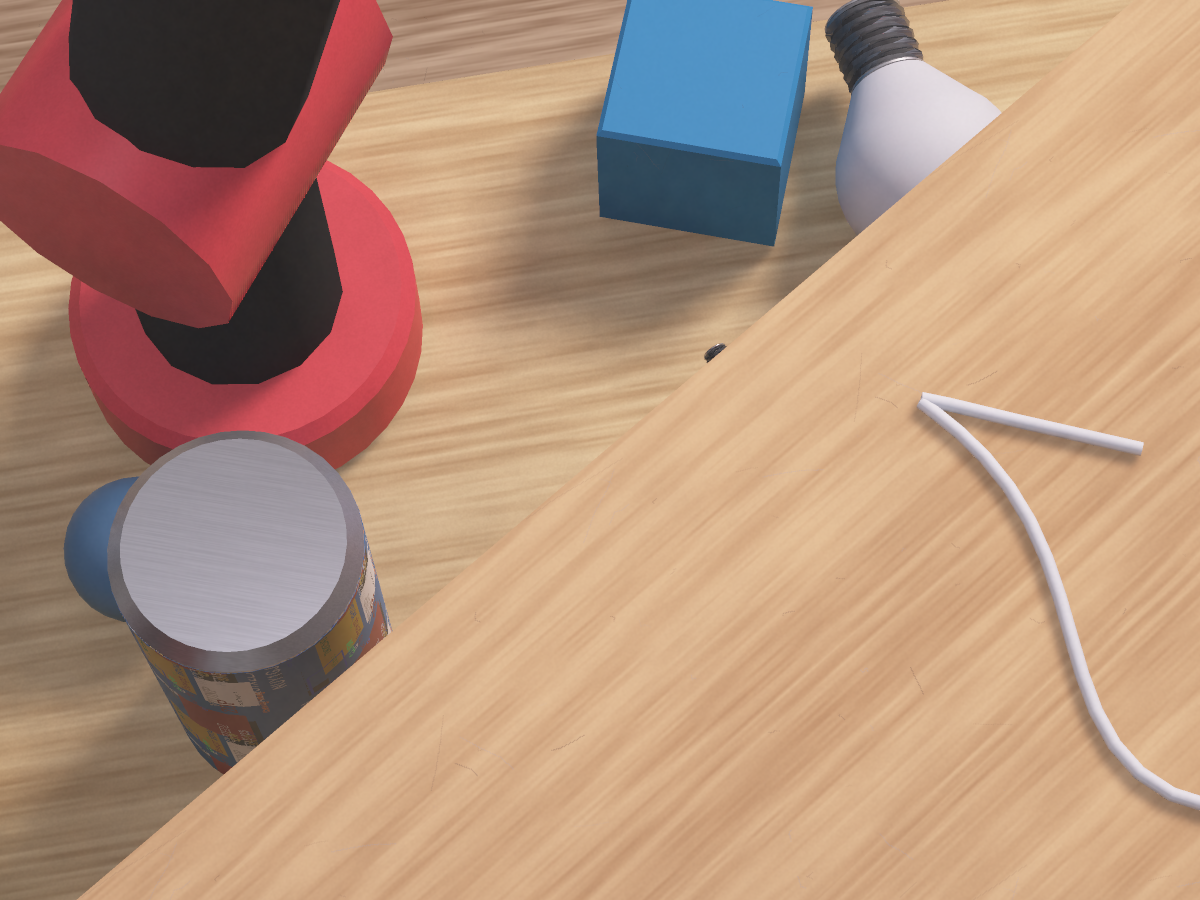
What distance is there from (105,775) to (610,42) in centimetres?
111.0

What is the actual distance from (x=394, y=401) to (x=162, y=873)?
26.6 cm

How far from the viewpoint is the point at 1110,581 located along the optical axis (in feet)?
2.06

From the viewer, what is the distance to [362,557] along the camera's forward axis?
2.355ft

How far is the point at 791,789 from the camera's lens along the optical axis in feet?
2.01

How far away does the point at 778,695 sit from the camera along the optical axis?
619mm

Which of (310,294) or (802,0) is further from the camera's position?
(802,0)

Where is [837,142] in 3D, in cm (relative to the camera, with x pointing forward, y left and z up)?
(89.4, -7.6, 9.8)

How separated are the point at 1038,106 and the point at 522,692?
0.19m

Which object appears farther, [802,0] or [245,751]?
[802,0]

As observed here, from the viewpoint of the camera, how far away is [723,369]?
0.65 meters

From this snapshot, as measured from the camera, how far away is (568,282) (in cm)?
87.7

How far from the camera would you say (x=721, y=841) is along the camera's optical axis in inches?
23.91

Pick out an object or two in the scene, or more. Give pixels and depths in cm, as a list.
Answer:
- block (703, 115): 83.5 cm

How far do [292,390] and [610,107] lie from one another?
0.415ft

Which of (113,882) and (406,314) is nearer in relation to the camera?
(113,882)

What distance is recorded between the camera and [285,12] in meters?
0.61

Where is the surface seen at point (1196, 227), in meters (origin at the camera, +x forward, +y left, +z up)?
(0.661, -0.140, 0.052)
